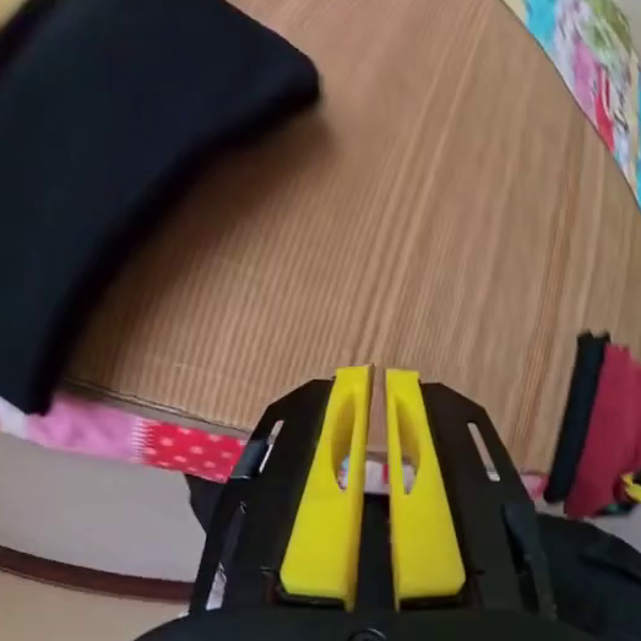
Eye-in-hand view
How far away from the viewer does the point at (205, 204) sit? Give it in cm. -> 30.4 cm
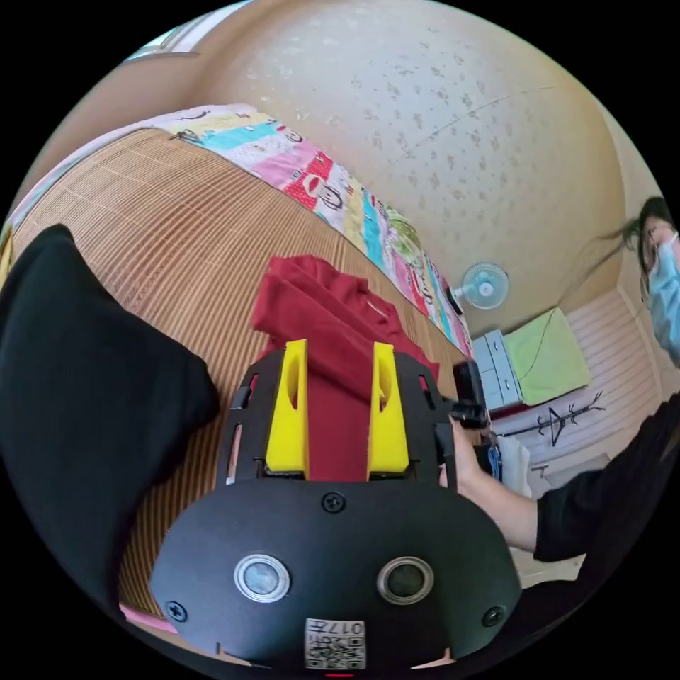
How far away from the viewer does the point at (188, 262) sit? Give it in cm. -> 23.1 cm
